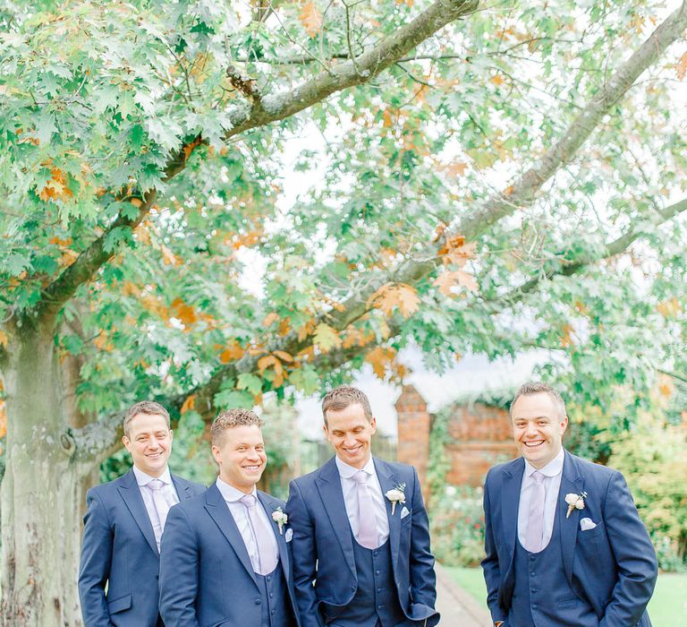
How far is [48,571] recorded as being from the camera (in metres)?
6.12

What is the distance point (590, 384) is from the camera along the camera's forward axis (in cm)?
647

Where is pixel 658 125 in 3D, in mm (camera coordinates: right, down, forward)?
(2685, -1596, 6840)

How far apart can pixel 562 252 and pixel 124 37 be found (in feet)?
12.4

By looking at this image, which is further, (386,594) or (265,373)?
(265,373)

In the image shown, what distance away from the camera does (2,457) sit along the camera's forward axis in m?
7.71

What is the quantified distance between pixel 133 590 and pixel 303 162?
14.8ft

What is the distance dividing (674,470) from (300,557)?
316 inches

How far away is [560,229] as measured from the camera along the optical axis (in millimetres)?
6121

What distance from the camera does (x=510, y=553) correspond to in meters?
3.14

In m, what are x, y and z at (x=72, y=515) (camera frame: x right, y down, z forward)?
(-2.14, 1.60, 6.37)

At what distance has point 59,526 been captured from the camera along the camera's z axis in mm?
6195

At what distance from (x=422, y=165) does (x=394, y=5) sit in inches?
53.0

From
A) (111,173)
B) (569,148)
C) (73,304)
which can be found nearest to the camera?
(111,173)

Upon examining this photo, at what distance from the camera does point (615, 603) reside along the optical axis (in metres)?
2.94

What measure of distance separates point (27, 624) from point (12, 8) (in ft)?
14.7

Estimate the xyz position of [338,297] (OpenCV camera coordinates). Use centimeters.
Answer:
(-4, -12, 640)

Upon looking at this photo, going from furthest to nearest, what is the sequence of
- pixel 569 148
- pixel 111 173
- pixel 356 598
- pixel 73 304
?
pixel 73 304 → pixel 569 148 → pixel 111 173 → pixel 356 598

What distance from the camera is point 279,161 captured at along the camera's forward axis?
7.00m

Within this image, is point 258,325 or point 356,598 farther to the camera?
point 258,325

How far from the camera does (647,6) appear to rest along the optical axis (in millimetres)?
6023

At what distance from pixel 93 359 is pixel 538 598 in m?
4.89

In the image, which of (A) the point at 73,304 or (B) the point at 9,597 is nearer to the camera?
(B) the point at 9,597
